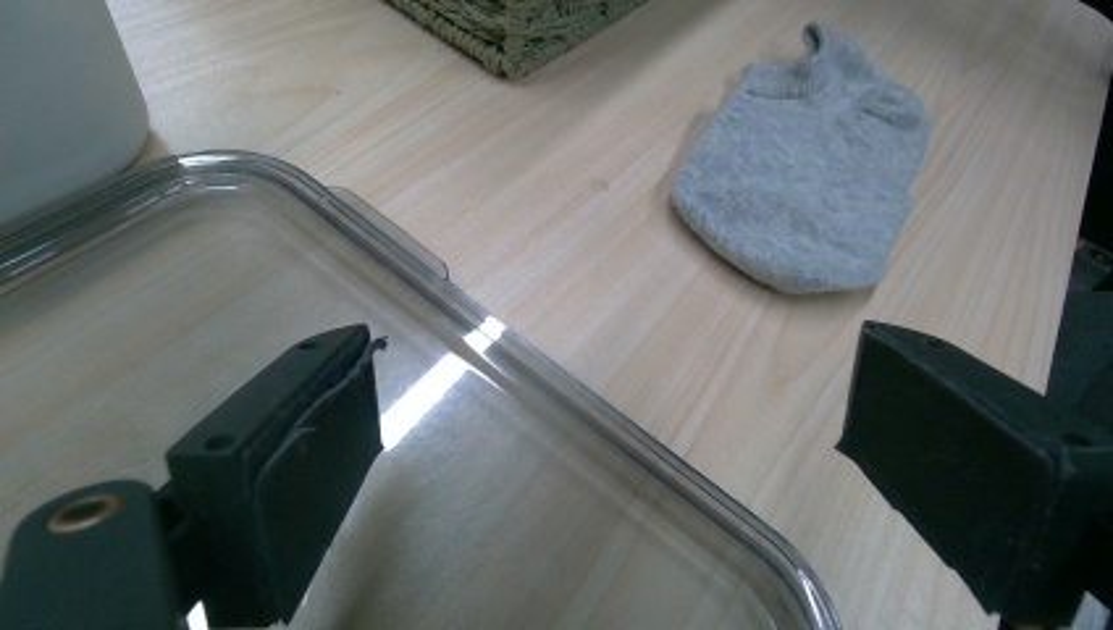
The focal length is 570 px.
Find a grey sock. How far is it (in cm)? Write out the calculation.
Location: (801, 164)
Edges: (722, 105), (901, 225)
Apparent span = sqrt((901 - 722)^2 + (225 - 105)^2) = 216 px
True span: about 7.9 cm
Distance = focal length * true span / apparent span = 570 * 7.9 / 216 = 20.8 cm
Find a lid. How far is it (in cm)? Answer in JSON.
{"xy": [534, 521], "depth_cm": 12.4}
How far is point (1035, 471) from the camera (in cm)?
6.0
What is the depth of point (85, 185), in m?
0.139
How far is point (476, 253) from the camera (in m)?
0.160
